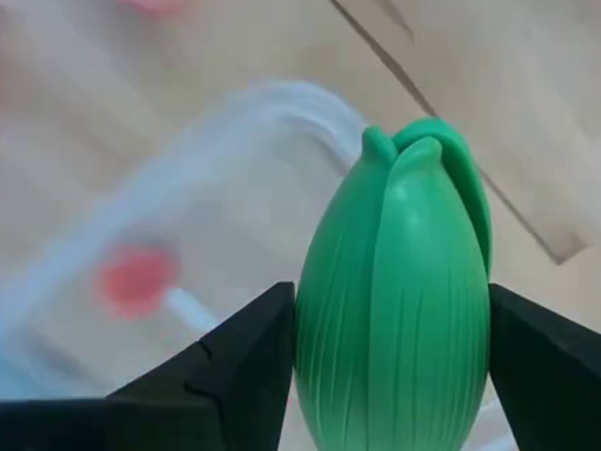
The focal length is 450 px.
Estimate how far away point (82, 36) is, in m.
0.19
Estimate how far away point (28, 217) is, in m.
0.23
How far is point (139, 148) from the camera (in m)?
0.21
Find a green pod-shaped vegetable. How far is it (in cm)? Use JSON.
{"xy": [393, 304], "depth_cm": 8.6}
